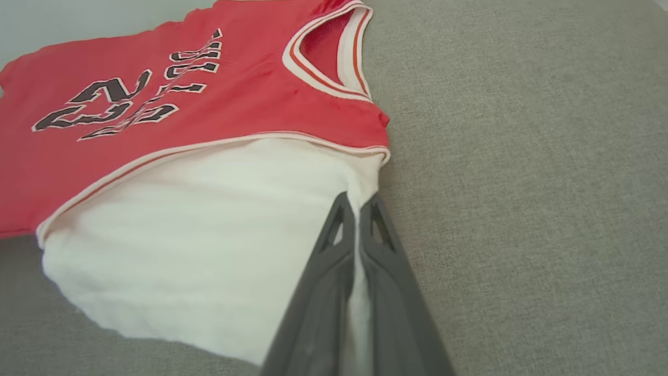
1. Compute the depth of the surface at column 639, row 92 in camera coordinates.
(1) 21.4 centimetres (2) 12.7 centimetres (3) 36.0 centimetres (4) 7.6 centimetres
(1) 21.4 centimetres
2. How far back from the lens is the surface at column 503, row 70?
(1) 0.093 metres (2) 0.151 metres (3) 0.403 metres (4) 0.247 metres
(4) 0.247 metres
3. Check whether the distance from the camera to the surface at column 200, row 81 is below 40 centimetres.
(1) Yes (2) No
(1) Yes
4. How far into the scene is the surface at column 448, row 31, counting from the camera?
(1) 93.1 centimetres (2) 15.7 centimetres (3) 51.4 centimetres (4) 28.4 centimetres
(4) 28.4 centimetres
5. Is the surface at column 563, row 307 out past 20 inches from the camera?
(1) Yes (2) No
(2) No
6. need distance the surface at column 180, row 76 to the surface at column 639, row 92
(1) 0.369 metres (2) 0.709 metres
(1) 0.369 metres
